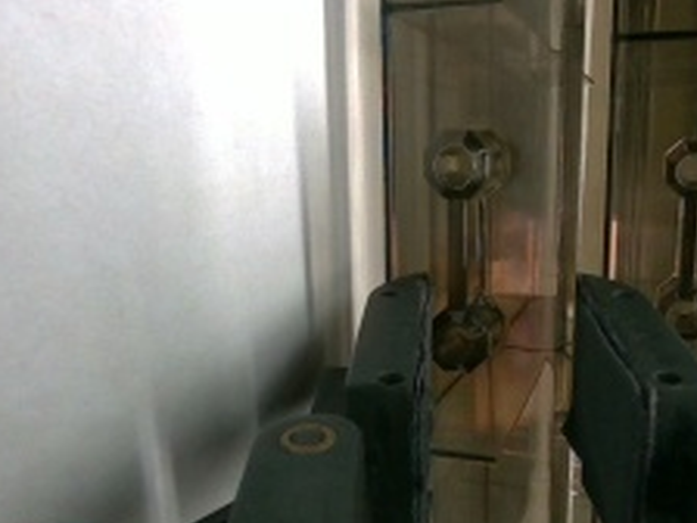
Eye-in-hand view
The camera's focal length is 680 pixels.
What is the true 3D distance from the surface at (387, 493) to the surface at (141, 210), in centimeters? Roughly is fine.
Looks like 4 centimeters.
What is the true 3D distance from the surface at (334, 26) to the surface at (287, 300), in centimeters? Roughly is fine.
Looks like 4 centimeters.
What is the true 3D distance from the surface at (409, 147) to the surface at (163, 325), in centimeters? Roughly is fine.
Looks like 4 centimeters.
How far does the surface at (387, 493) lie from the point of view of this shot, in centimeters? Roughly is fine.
7 centimeters.
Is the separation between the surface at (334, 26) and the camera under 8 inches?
Yes
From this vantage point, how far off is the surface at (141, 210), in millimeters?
71 millimeters or so.
